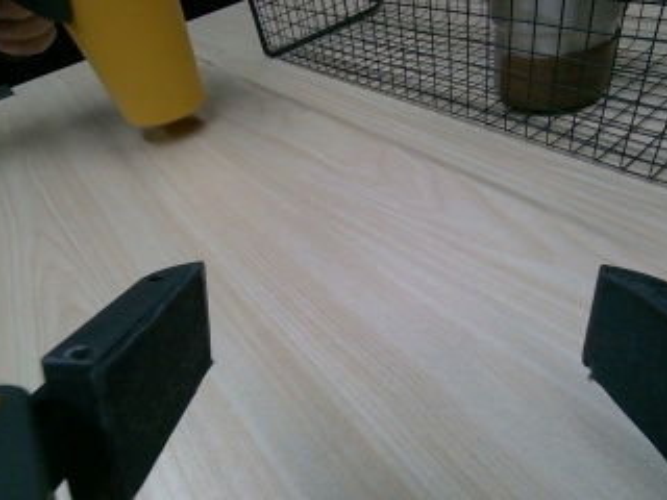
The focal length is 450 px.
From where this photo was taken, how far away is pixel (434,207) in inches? Measured from the camera, pixel (434,207) is 8.7in away.
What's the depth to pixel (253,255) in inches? Pixel (253,255) sits 8.7in from the camera.
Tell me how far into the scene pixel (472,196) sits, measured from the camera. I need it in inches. The camera is separated from pixel (472,196) by 8.7in.
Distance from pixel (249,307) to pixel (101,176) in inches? In the real scene, pixel (101,176) and pixel (249,307) are separated by 7.4in, point to point.
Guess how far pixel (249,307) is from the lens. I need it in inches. The camera sees pixel (249,307) at a depth of 7.8in.
